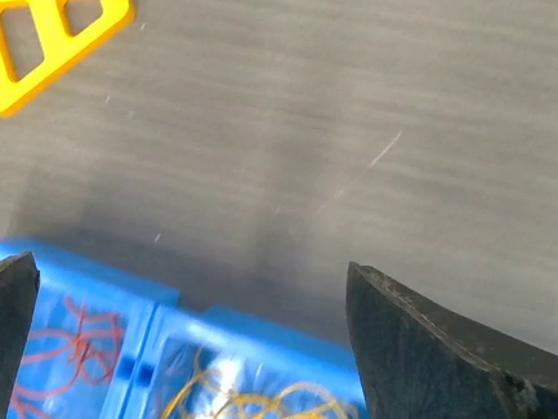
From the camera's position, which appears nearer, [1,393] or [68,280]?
[1,393]

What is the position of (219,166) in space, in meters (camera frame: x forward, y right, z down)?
(0.391, -0.043, -0.030)

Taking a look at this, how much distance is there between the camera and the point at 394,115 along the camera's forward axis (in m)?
0.383

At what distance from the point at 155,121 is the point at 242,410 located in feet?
0.695

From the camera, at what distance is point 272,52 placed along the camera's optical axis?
39.0 cm

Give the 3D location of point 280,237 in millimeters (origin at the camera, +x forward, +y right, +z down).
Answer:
(387, 0, 19)

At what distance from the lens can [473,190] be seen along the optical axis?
379 mm

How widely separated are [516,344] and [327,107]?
30.3cm

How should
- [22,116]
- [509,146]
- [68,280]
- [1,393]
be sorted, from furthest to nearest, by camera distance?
[22,116] → [509,146] → [68,280] → [1,393]

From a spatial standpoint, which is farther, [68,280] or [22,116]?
[22,116]

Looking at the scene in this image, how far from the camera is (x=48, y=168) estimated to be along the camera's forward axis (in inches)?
15.78

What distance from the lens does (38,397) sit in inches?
15.45

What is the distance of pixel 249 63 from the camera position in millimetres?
391

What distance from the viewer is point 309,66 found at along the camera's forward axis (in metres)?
0.388

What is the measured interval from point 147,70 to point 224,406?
9.65 inches

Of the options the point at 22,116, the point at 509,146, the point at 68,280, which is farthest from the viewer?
the point at 22,116

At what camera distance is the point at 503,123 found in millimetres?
379

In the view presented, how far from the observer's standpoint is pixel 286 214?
1.270 ft

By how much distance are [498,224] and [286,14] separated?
7.76 inches

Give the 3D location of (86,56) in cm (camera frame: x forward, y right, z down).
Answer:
(40.0, -14.3, -11.5)

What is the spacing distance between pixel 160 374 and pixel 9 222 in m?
0.198

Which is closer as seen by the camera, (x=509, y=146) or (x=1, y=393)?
(x=1, y=393)

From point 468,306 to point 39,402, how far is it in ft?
1.014
